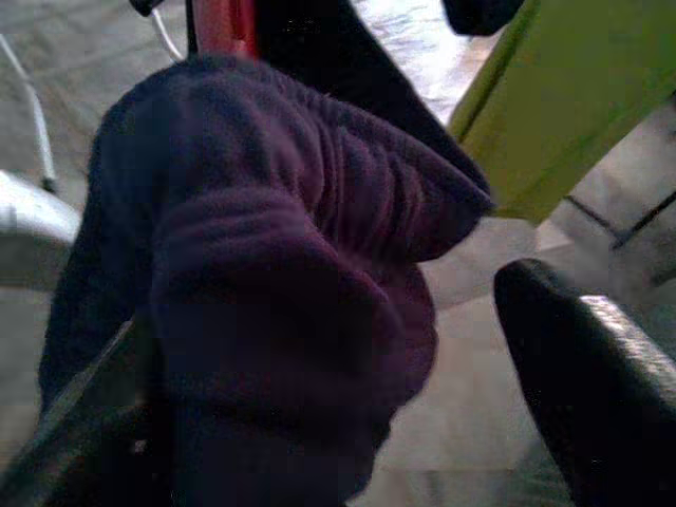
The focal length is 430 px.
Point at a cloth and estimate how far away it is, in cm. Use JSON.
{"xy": [261, 216], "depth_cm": 6.6}
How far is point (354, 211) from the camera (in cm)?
9.3
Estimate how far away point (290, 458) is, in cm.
6.5
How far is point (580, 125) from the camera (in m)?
0.618
